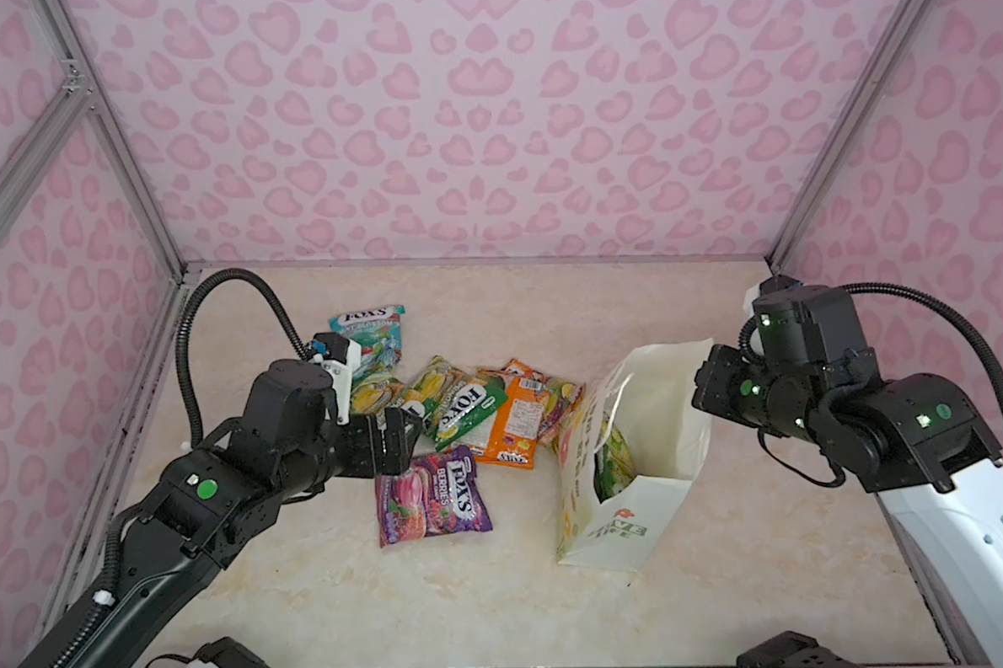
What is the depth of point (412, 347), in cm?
110.4
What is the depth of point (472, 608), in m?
0.83
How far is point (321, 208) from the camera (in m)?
1.16
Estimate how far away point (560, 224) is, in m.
1.21
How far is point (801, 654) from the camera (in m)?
0.65
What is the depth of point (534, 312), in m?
1.17
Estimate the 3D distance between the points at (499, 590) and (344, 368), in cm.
41.3
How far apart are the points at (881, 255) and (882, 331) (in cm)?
12.2
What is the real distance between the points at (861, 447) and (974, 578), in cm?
10.1
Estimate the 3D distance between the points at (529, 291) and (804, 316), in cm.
72.2
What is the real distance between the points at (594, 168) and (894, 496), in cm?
78.1
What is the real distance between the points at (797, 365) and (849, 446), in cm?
7.5
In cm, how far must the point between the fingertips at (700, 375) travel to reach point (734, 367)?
10.3
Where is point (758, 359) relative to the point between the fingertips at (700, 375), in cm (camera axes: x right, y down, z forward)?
1.5, -2.4, -9.9
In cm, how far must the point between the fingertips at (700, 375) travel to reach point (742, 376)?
11.6
